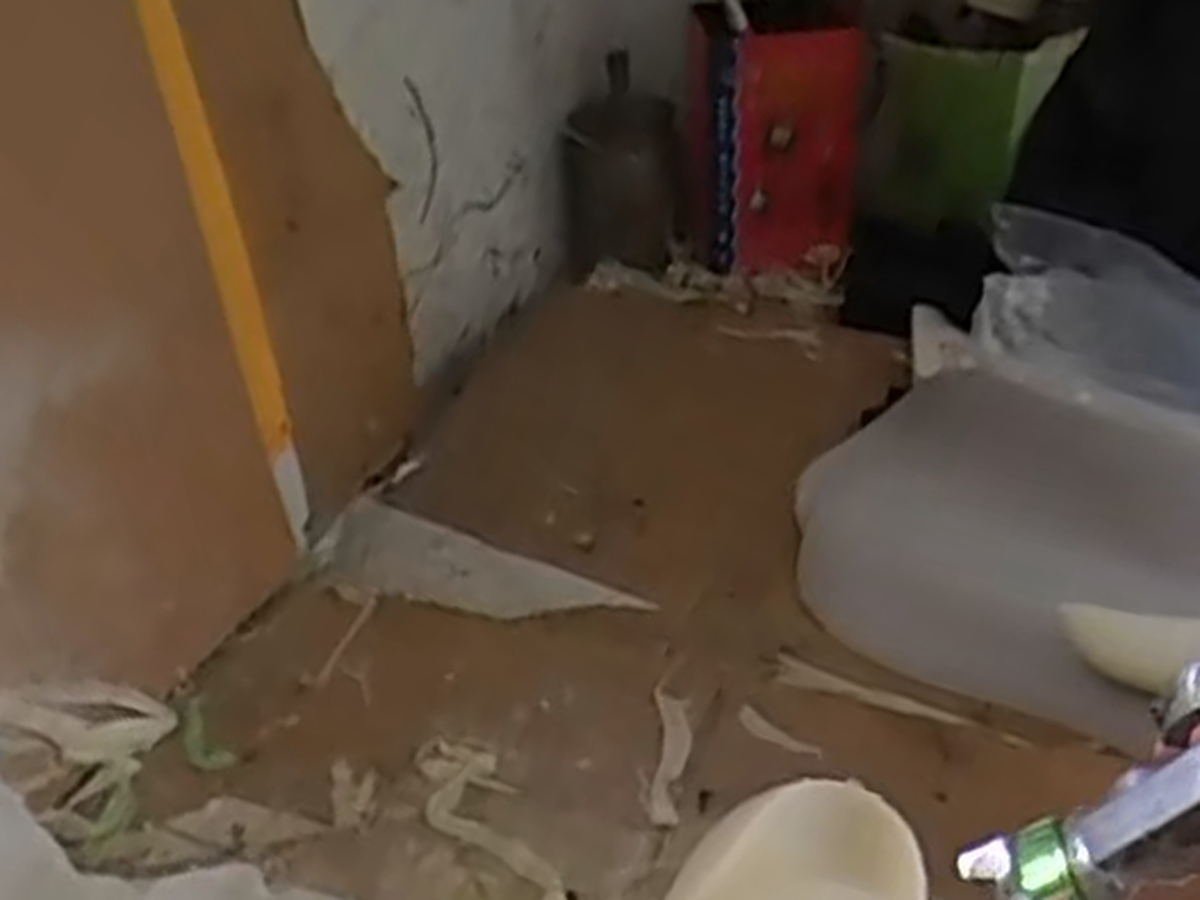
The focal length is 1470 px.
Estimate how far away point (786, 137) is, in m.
1.106
